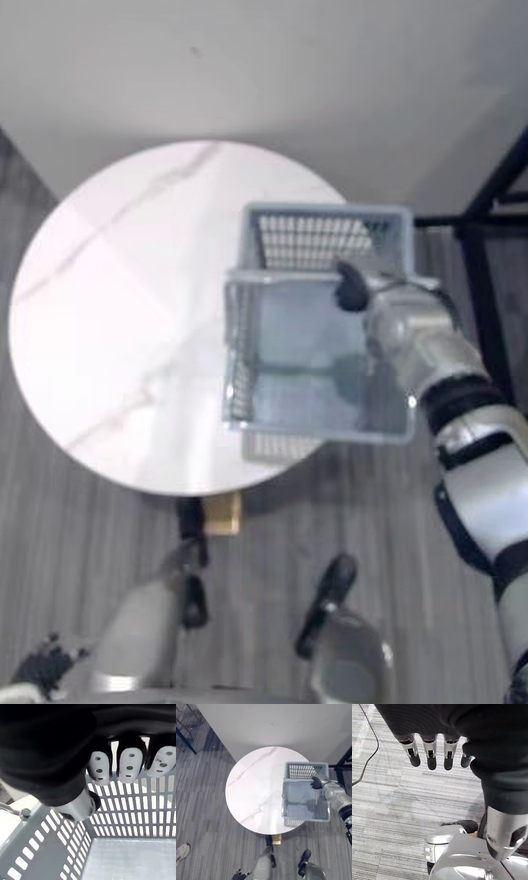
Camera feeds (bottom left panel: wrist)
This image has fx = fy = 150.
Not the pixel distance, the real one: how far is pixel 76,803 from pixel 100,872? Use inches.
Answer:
Around 11.1 in
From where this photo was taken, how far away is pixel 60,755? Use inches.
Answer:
Around 2.5 in
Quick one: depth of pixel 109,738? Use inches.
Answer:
Around 3.0 in
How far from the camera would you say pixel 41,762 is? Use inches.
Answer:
Around 2.4 in
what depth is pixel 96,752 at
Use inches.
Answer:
Around 3.0 in
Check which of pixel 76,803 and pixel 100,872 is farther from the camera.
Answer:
Pixel 100,872
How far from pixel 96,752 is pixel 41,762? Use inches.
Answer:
Around 1.1 in
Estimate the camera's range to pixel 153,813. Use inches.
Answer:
Around 12.1 in
